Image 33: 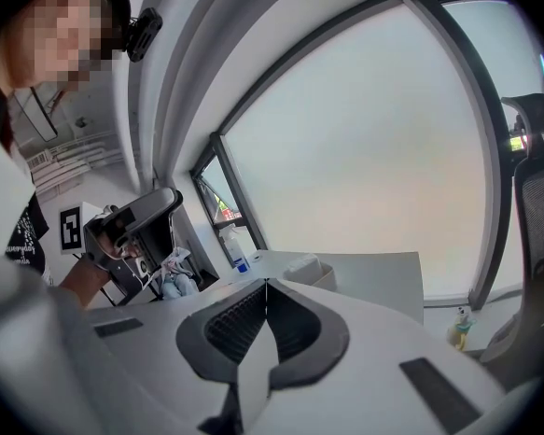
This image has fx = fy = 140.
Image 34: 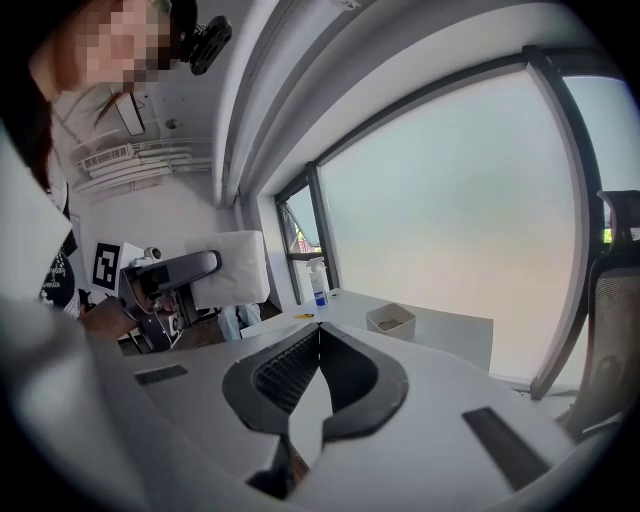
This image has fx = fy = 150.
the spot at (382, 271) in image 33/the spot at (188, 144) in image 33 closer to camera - the spot at (382, 271) in image 33
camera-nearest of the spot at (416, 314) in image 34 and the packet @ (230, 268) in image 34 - the packet @ (230, 268) in image 34
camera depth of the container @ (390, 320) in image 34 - 18.4 inches
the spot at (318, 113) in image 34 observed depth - 25.6 inches
